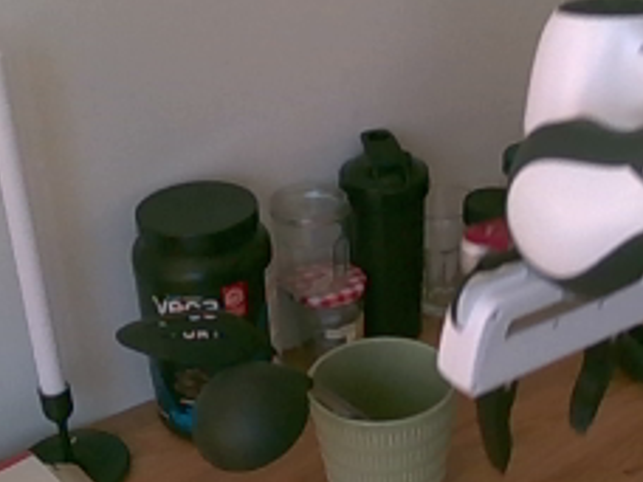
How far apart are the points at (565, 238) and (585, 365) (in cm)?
29.0
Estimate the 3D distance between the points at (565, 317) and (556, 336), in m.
0.016
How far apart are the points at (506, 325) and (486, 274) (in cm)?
4.1
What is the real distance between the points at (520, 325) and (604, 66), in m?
0.185
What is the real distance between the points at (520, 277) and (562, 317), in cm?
6.1
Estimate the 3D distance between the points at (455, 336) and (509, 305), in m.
0.042
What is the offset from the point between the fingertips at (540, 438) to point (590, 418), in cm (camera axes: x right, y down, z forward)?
4.1, -1.4, 0.9
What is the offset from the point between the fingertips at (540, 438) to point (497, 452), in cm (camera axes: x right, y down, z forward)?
-3.6, 0.6, -3.4
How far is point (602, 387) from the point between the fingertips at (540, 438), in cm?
6.2
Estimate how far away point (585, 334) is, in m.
0.803
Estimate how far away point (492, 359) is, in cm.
75.2
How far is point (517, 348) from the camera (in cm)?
76.3
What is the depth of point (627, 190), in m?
0.559
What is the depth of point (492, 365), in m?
0.755
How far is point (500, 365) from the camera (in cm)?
76.0
